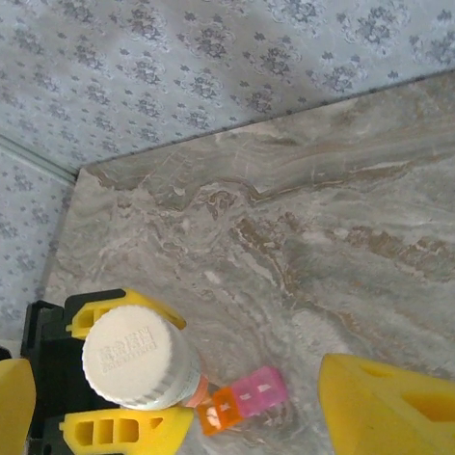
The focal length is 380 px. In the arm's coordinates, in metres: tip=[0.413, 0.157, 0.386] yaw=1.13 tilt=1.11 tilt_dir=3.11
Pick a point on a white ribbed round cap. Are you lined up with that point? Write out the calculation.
White ribbed round cap: pixel (142, 365)
Where the gripper would land if it went straight down: (431, 423)
Offset right in the image ≈ -0.051 m
Offset up in the image ≈ 0.014 m
Image right, in the arm's axes = (cos(yaw), sin(yaw)) = (cos(1.13), sin(1.13)) = (0.427, 0.904)
Image up, in the arm's axes = (-sin(yaw), cos(yaw)) = (-0.904, 0.427)
Move = offset right · image right + offset up · image up = -0.051 · (0.427, 0.904) + 0.014 · (-0.904, 0.427) = (-0.034, -0.040) m
New position = tip + move = (0.413, 0.157) + (-0.034, -0.040) = (0.379, 0.117) m
Length of the move = √((-0.034)² + (-0.040)²) = 0.052 m
Lined up (within 0.02 m)? 0.052 ≥ 0.02, so no
